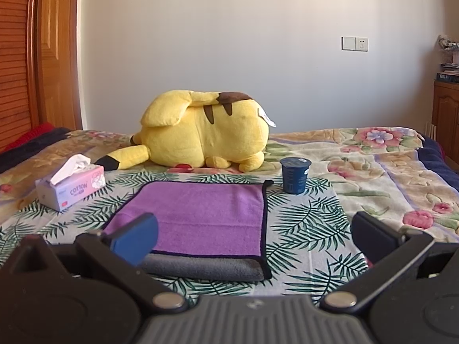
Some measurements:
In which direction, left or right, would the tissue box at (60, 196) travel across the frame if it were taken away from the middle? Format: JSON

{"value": "left"}

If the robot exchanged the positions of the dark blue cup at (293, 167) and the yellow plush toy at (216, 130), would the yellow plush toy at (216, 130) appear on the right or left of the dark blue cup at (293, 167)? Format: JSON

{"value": "right"}

